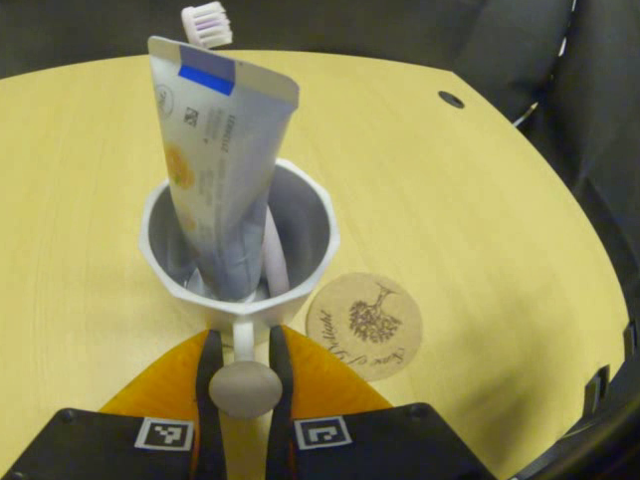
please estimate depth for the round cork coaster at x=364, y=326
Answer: 23.6 cm.
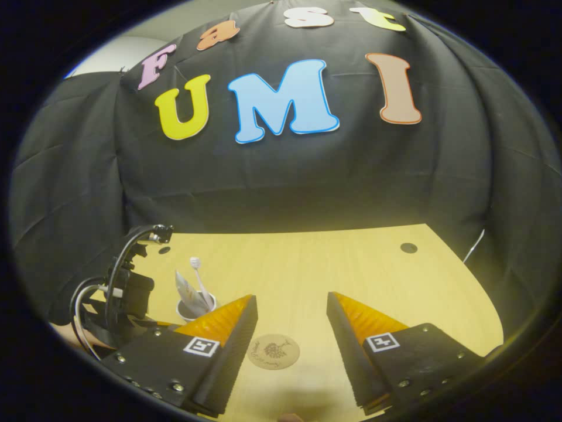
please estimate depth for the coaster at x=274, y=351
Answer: 23.5 cm.
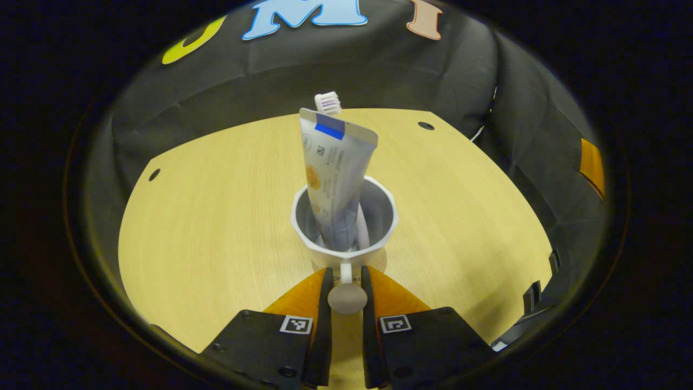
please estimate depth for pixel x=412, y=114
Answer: 52.0 cm.
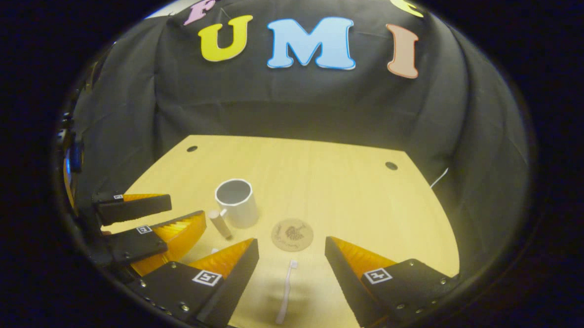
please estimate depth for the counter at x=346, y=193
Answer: 42.1 cm.
